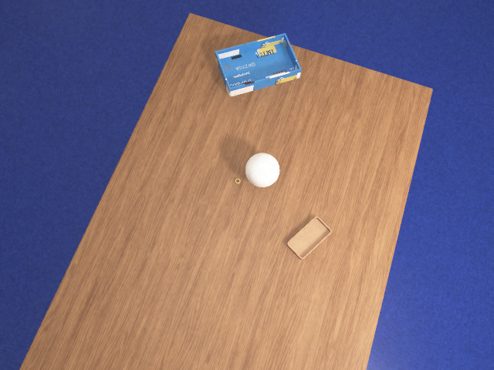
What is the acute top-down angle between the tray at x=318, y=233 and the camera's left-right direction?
43 deg.
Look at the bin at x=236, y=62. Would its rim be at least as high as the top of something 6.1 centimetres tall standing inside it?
No.
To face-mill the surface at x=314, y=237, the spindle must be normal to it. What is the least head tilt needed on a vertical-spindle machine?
0 deg.
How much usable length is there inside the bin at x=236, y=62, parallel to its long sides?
15.4 centimetres.
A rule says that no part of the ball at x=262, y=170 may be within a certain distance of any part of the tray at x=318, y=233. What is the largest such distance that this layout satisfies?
10.2 centimetres.
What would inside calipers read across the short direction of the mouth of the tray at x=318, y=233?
3.9 centimetres.
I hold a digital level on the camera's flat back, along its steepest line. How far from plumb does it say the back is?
70 deg.
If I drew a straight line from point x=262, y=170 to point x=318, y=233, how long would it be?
16.5 centimetres.
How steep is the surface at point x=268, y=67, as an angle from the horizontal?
0 deg.
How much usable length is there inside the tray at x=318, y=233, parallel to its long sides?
7.9 centimetres.
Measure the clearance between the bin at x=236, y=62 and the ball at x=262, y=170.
15.9 centimetres.
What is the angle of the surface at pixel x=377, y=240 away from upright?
90 deg.
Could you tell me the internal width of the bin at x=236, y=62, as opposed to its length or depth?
9.1 centimetres.
